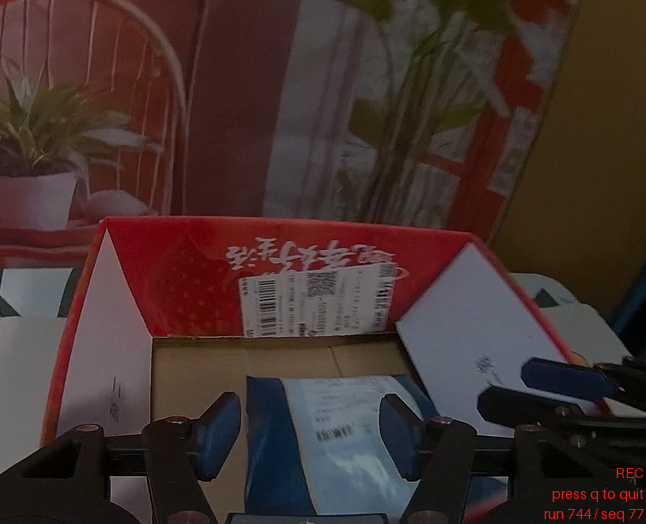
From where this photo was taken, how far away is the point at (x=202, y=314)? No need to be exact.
Approximately 32 cm
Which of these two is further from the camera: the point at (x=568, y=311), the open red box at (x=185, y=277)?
The point at (x=568, y=311)
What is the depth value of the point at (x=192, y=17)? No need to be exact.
Approximately 39 cm
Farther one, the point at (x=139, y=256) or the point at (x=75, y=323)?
The point at (x=139, y=256)
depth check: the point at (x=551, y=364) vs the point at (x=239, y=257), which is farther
The point at (x=239, y=257)
